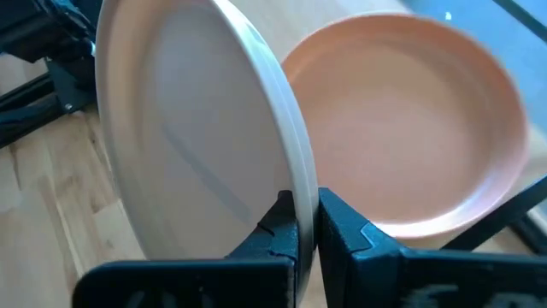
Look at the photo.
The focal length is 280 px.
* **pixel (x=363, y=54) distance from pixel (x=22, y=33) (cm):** 38.2
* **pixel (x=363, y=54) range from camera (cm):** 25.2
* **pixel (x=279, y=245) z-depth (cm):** 6.4
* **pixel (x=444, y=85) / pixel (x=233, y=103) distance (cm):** 19.6
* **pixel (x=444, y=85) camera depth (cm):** 23.3
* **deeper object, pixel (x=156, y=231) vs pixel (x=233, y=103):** pixel (x=156, y=231)
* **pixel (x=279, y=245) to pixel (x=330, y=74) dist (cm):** 21.2
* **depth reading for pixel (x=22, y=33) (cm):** 31.7
